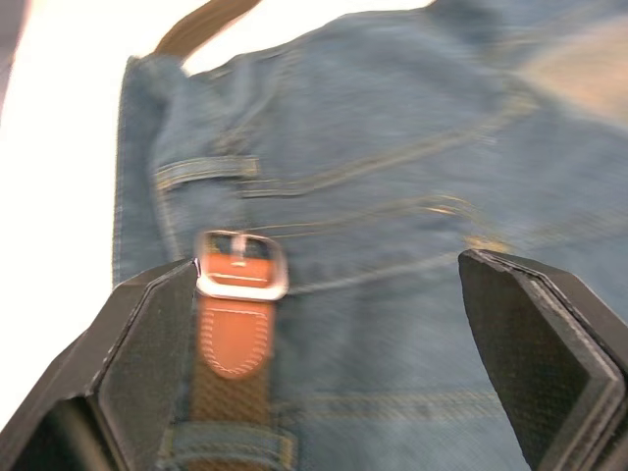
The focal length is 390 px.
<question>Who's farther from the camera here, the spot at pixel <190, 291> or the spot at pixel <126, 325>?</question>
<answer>the spot at pixel <190, 291></answer>
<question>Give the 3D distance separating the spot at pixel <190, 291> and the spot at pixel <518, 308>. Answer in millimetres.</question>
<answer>around 74 mm</answer>
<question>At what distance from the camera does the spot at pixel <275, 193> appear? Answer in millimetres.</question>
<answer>around 193 mm</answer>
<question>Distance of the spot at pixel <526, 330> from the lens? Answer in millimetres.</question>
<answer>around 71 mm</answer>
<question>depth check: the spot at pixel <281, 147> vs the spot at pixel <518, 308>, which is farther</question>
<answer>the spot at pixel <281, 147></answer>
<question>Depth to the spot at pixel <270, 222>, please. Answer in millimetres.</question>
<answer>around 188 mm</answer>
